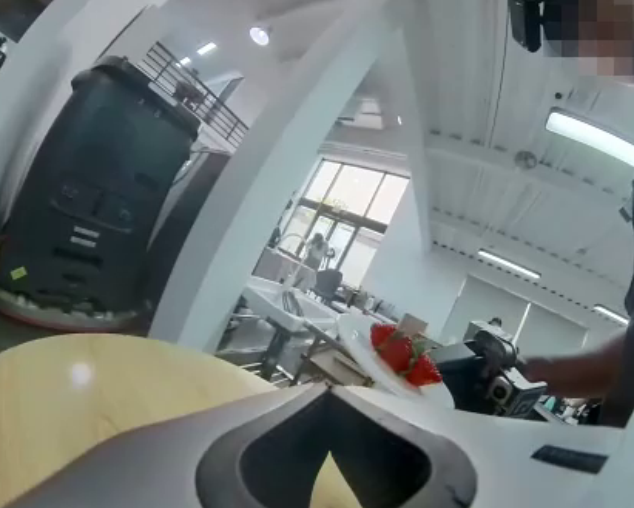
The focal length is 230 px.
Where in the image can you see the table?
[39,411]

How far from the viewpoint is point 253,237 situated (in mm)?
863

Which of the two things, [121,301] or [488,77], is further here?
[488,77]

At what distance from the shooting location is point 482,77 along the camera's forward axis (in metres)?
1.291

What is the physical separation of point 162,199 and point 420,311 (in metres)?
4.306

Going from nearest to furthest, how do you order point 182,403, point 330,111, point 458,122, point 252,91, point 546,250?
1. point 182,403
2. point 330,111
3. point 458,122
4. point 546,250
5. point 252,91

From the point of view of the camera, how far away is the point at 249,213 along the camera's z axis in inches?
31.78

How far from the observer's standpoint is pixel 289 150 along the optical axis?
32.91 inches

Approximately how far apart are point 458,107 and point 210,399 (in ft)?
8.205

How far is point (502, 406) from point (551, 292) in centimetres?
496.2

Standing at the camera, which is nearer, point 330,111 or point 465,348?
point 465,348

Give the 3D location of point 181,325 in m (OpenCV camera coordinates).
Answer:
(-0.488, 0.248, 0.755)

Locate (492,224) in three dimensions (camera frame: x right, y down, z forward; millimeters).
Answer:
(2728, -488, 3074)

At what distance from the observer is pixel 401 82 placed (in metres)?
1.538

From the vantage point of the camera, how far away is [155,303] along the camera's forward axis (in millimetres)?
1022

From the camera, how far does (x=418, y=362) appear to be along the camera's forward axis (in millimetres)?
202

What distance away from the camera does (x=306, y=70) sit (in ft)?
2.817

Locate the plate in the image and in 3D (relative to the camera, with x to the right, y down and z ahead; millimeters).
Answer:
(363, 337), at (48, 88, 234)

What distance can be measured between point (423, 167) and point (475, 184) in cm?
76.4
